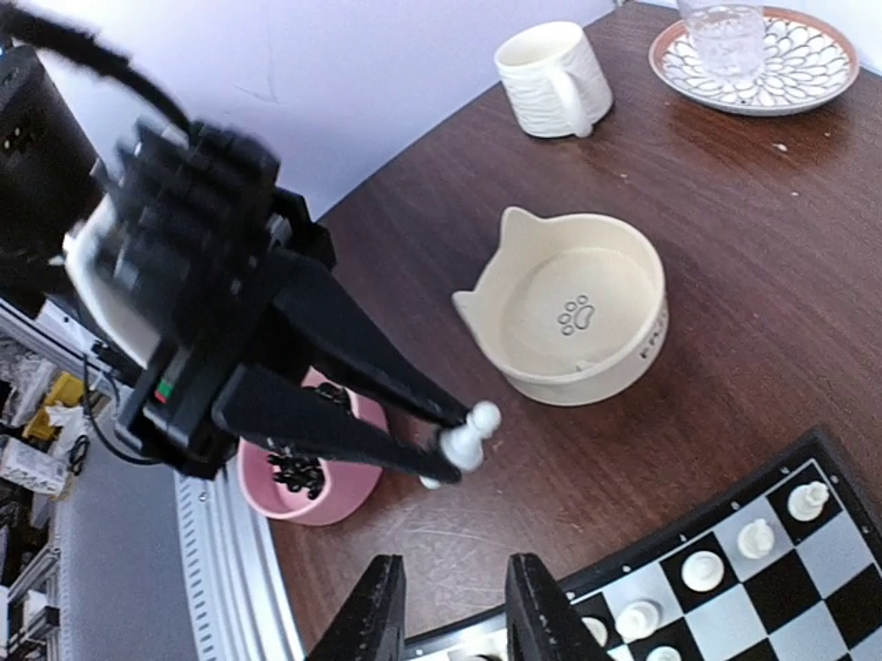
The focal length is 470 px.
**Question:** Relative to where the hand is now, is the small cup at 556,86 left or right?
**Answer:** Right, I think.

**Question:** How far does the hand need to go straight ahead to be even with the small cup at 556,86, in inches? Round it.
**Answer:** 14 inches more.

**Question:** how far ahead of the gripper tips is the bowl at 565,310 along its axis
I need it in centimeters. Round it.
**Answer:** Around 23 centimeters forward.

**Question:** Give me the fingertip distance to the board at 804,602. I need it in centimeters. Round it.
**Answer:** 19 centimeters, roughly.

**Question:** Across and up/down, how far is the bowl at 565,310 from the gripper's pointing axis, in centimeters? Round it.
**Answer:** Move 8 centimeters right and 3 centimeters down.

